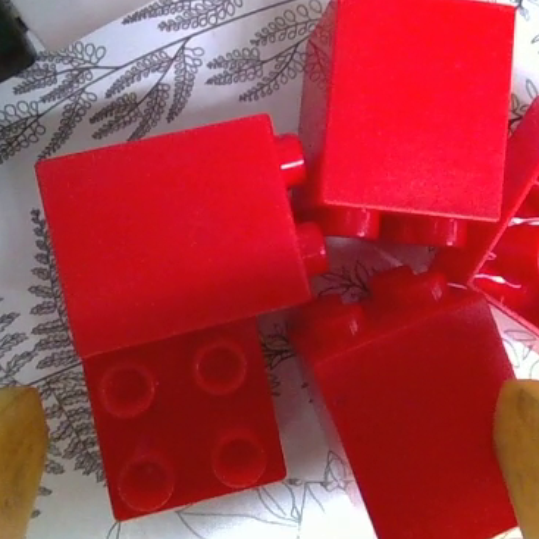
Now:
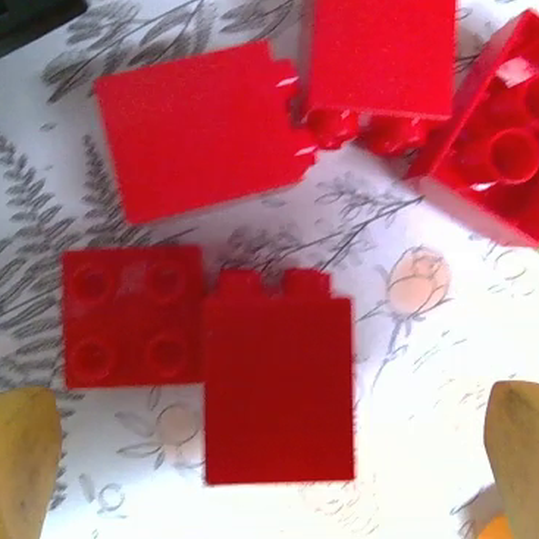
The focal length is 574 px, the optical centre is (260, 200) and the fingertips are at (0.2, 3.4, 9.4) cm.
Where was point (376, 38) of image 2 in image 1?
[407, 115]
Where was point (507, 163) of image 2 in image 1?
out of view
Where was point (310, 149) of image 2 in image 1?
[319, 252]
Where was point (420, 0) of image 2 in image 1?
[463, 67]
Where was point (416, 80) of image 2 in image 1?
[455, 170]
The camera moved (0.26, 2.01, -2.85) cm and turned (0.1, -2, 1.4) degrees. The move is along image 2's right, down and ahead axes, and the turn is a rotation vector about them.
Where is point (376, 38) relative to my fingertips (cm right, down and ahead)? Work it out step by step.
Match in image 1: (407, 115)
Lens distortion: small
Corrected for the turn = (407, 115) rotated by (-0.1, 2, -1.4) degrees = (426, 111)
Shift in y = 111 − 38 = 73 px
Pixels from centre = 111 − 200 = -89 px
Depth = (focal length × move down − pixels from centre × move ahead) ÷ shift = (574 × 2.01 − (-89) × (-2.85)) ÷ 73 = (1153.74 − 253.65) ÷ 73 = 900.09 ÷ 73 = 12.3 cm
Right of the camera = (x − centre x) × depth ÷ focal length = (376 − 260) × 12.3 ÷ 574 = 2.5 cm
Down from the camera = (y − centre y) × depth ÷ focal length = (38 − 200) × 12.3 ÷ 574 = -3.5 cm
Offset = (right, down, depth) − fingertips = (2.5, -3.5, 12.3) − (0.2, 3.4, 9.4) = (2.3, -6.9, 2.9) cm
Would closing now pinch that exact spot? no
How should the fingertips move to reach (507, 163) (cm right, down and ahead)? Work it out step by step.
Match in image 1: out of view, so can't triangulate
Estimated depth ≈ 13.5 cm
Right of the camera = (x − centre x) × depth ÷ focal length = (507 − 260) × 13.5 ÷ 574 = 5.8 cm
Down from the camera = (y − centre y) × depth ÷ focal length = (163 − 200) × 13.5 ÷ 574 = -0.9 cm
Offset = (right, down, depth) − fingertips = (5.8, -0.9, 13.5) − (0.2, 3.4, 9.4) = (5.6, -4.3, 4.1) cm
Would closing now pinch that exact spot? no
